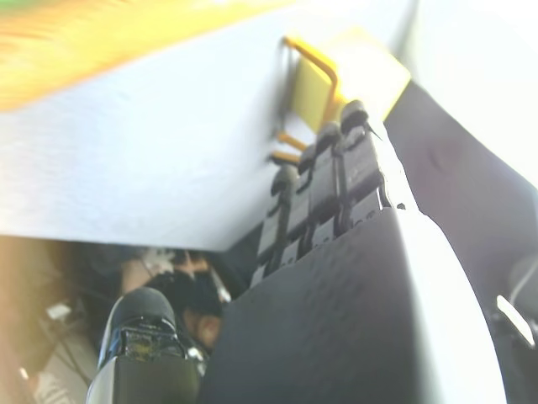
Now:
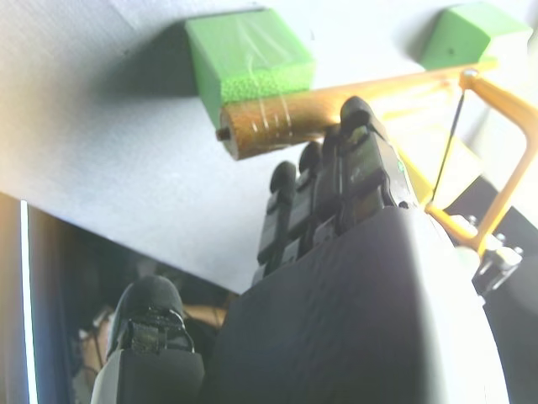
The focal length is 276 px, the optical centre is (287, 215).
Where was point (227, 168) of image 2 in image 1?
[94, 123]
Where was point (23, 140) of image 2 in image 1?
out of view
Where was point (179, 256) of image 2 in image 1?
[91, 231]
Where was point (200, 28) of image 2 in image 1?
out of view
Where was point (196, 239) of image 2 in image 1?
[101, 210]
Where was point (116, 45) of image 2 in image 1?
out of view
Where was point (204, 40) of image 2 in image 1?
out of view
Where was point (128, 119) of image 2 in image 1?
out of view
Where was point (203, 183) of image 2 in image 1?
[71, 147]
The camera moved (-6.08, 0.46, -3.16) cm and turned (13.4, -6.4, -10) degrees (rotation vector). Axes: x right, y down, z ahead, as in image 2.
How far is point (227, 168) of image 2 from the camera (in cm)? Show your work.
Match in image 1: (94, 123)
Lens distortion: small
Without the rotation = (94, 123) rotated by (-13.4, 6.4, 10) degrees = (157, 169)
Parallax in x = 157 − 227 = -70 px
Pixels from centre = 157 − 287 = -130 px
Depth = (focal length × move right − pixels from centre × move ahead) ÷ parallax = (276 × (-6.08) − (-130) × (-3.16)) ÷ (-70) = (-1678.08 − 410.8) ÷ (-70) = -2088.88 ÷ (-70) = 29.8 cm
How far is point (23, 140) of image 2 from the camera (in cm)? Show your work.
Match in image 1: out of view, so can't triangulate
Estimated depth ≈ 18.5 cm
